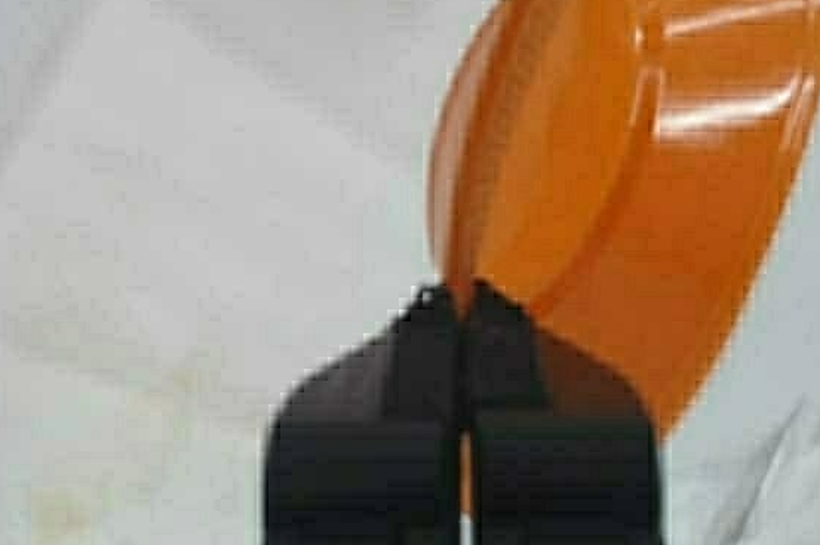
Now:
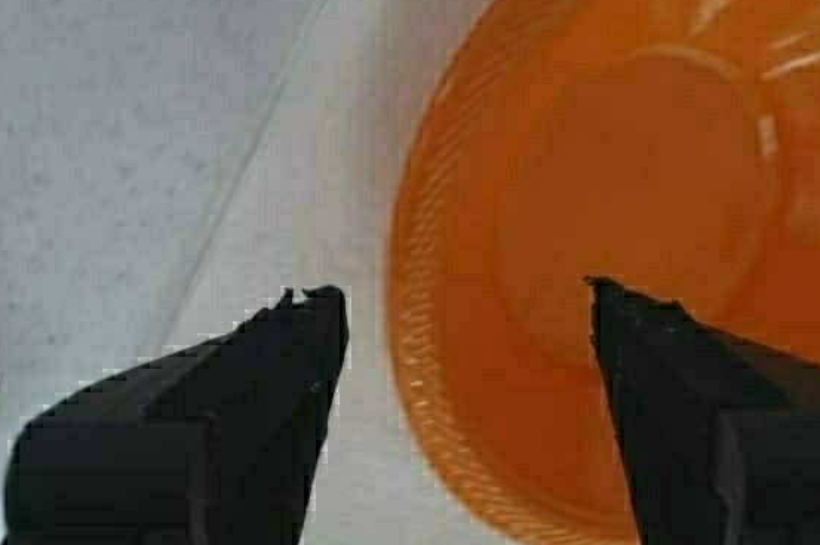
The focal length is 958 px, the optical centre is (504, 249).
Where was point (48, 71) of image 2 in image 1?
out of view
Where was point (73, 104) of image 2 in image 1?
out of view
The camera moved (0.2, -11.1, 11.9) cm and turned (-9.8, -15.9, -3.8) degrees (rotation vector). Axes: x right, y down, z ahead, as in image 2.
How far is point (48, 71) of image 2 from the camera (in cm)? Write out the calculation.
Match in image 1: out of view, so can't triangulate
Estimated depth ≈ 19.5 cm
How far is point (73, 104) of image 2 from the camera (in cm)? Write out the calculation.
Match in image 1: out of view, so can't triangulate
Estimated depth ≈ 19.9 cm
